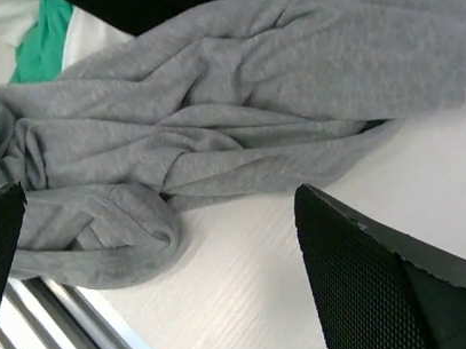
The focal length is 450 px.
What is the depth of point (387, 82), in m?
0.257
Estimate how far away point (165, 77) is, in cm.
32.7
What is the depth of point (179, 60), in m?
0.323
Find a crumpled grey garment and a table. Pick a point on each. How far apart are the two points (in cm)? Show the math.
Crumpled grey garment: at (236, 116), depth: about 29.9 cm
Table: at (167, 304), depth: about 32.1 cm
Difference in the image plane: about 14.2 cm
Depth difference = 32.1 - 29.9 = 2.2 cm
Distance = sqrt(difference in the image plane^2 + depth difference^2) = sqrt(14.2^2 + 2.2^2) = 14.4 cm
